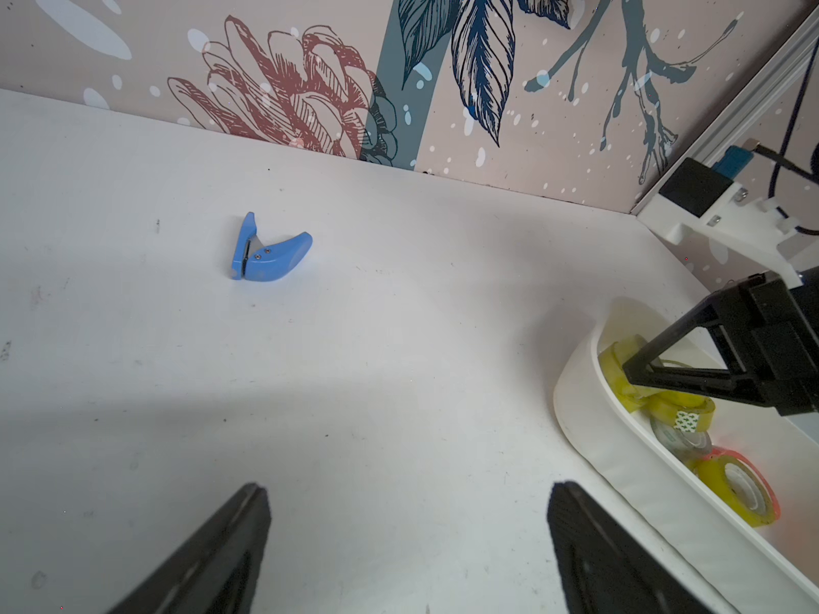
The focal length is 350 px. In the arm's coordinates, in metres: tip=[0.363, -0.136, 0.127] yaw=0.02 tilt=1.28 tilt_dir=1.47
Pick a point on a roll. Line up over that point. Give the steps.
Roll: at (726, 472)
Going straight down, the gripper lands at: (326, 575)
Gap right in the image ≈ 0.316 m
Gap up in the image ≈ 0.077 m
Image right, in the arm's axes = (cos(yaw), sin(yaw)) = (cos(0.02), sin(0.02)) = (1.000, 0.020)
Image up, in the arm's axes = (-sin(yaw), cos(yaw)) = (-0.020, 1.000)
Move = gap right × image right + gap up × image up = 0.316 × (1.000, 0.020) + 0.077 × (-0.020, 1.000) = (0.314, 0.083) m
New position = tip + move = (0.363, -0.136) + (0.314, 0.083) = (0.677, -0.053) m
Distance to move = √(0.314² + 0.083²) = 0.325 m
Lined up before moving (within 0.02 m)? 0.325 ≥ 0.02, so no
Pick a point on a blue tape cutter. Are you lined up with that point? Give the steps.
Blue tape cutter: at (261, 263)
Going straight down, the gripper lands at: (326, 575)
Gap right in the image ≈ -0.082 m
Gap up in the image ≈ 0.166 m
Image right, in the arm's axes = (cos(yaw), sin(yaw)) = (cos(0.02), sin(0.02)) = (1.000, 0.020)
Image up, in the arm's axes = (-sin(yaw), cos(yaw)) = (-0.020, 1.000)
Move = gap right × image right + gap up × image up = -0.082 × (1.000, 0.020) + 0.166 × (-0.020, 1.000) = (-0.085, 0.164) m
New position = tip + move = (0.363, -0.136) + (-0.085, 0.164) = (0.278, 0.028) m
Distance to move = √((-0.085)² + 0.164²) = 0.185 m
Lined up (within 0.02 m)? 0.185 ≥ 0.02, so no
